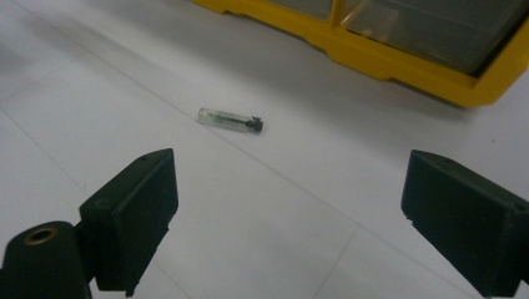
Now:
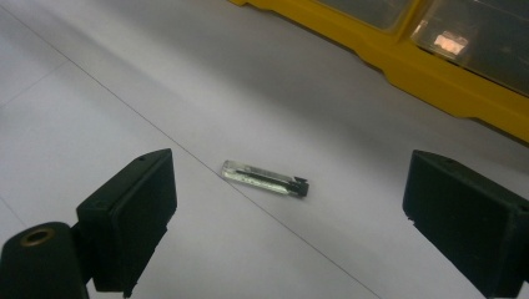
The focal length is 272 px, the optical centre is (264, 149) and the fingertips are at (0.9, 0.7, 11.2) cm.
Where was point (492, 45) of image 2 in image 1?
[402, 28]
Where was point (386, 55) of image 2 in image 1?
[324, 37]
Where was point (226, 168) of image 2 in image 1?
[201, 114]
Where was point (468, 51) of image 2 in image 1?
[385, 32]
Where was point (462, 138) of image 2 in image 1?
[386, 96]
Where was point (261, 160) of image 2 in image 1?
[230, 109]
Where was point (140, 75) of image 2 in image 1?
[142, 60]
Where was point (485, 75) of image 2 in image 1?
[399, 47]
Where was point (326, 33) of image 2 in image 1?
[283, 27]
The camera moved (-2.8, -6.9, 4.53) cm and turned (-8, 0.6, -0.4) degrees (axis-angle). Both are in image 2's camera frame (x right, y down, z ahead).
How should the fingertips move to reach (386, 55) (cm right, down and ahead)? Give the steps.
Same point in image 1: (324, 37)
Lens distortion: small
Without the rotation = (324, 37) rotated by (8, -0.6, 0.4) degrees = (326, -10)
Shift in y = -10 - 55 = -65 px
Pixels from centre = -10 - 149 = -159 px
Depth = (focal length * move down - pixels from centre * move ahead) / shift = (272 * (-6.9) - (-159) * 4.53) / (-65) = (-1876.8 - (-720.27)) / (-65) = -1156.53 / (-65) = 17.8 cm
Right of the camera = (x - centre x) * depth / focal length = (386 - 264) * 17.8 / 272 = 8.0 cm
Down from the camera = (y - centre y) * depth / focal length = (55 - 149) * 17.8 / 272 = -6.2 cm
From the fingertips = (right, down, depth) - fingertips = (8.0, -6.2, 17.8) - (0.9, 0.7, 11.2) = (7.1, -6.9, 6.6) cm
Is that point where the fingertips would close? no
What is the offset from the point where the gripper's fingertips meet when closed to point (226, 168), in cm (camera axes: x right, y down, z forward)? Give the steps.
Same point in image 1: (201, 114)
Lens distortion: small
Without the rotation = (201, 114) rotated by (8, -0.6, 0.4) degrees = (197, 74)
Shift in y = 74 - 168 = -94 px
Pixels from centre = 74 - 149 = -75 px
Depth = (focal length * move down - pixels from centre * move ahead) / shift = (272 * (-6.9) - (-75) * 4.53) / (-94) = (-1876.8 - (-339.75)) / (-94) = -1537.05 / (-94) = 16.4 cm
Right of the camera = (x - centre x) * depth / focal length = (226 - 264) * 16.4 / 272 = -2.3 cm
Down from the camera = (y - centre y) * depth / focal length = (168 - 149) * 16.4 / 272 = 1.1 cm
From the fingertips = (right, down, depth) - fingertips = (-2.3, 1.1, 16.4) - (0.9, 0.7, 11.2) = (-3.2, 0.4, 5.2) cm
Is that point where the fingertips would close? no
